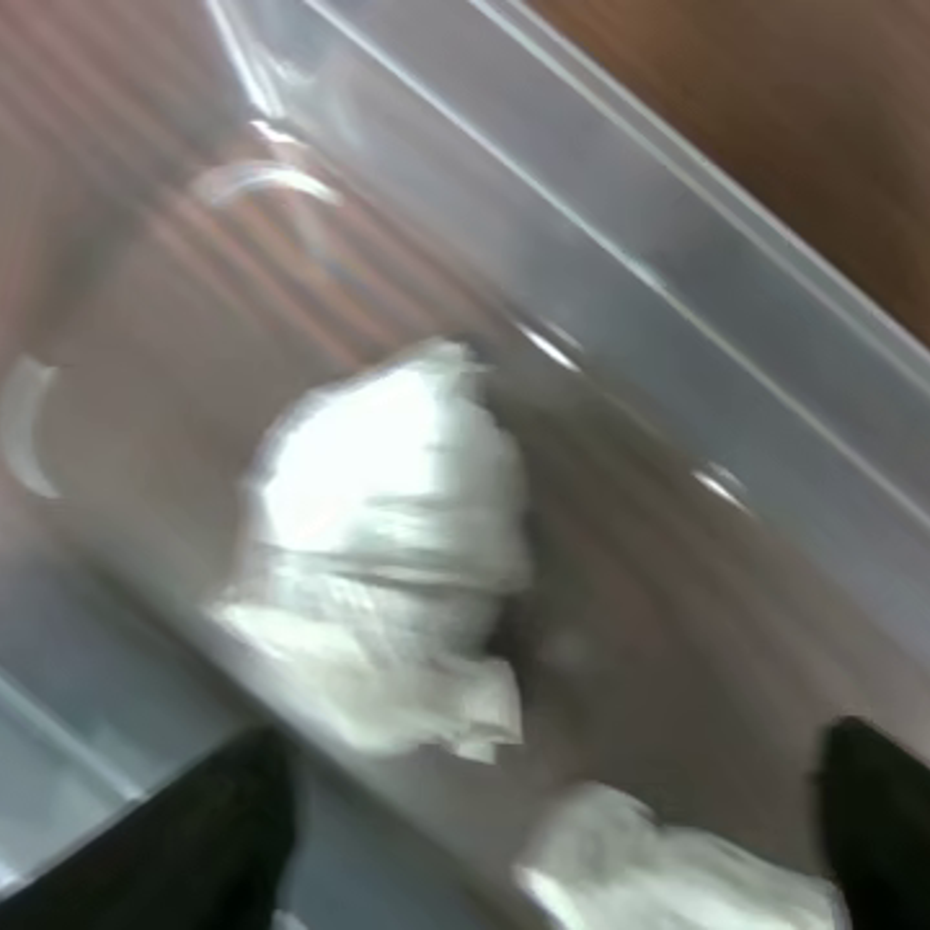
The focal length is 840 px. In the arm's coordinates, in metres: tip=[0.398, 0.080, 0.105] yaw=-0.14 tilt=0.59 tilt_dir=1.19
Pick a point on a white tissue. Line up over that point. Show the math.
White tissue: at (383, 564)
Going straight down, the gripper lands at: (482, 669)
Offset right in the picture ≈ -0.020 m
Offset up in the picture ≈ 0.022 m
Picture right, in the arm's axes = (cos(yaw), sin(yaw)) = (cos(-0.14), sin(-0.14)) = (0.990, -0.140)
Picture up, in the arm's axes = (-sin(yaw), cos(yaw)) = (0.140, 0.990)
Move = offset right × picture right + offset up × picture up = -0.020 × (0.990, -0.140) + 0.022 × (0.140, 0.990) = (-0.017, 0.025) m
Goal = tip + move = (0.398, 0.080) + (-0.017, 0.025) = (0.381, 0.105) m
Length of the move = √((-0.017)² + 0.025²) = 0.030 m
Lined up before moving (within 0.02 m)? 0.030 ≥ 0.02, so no
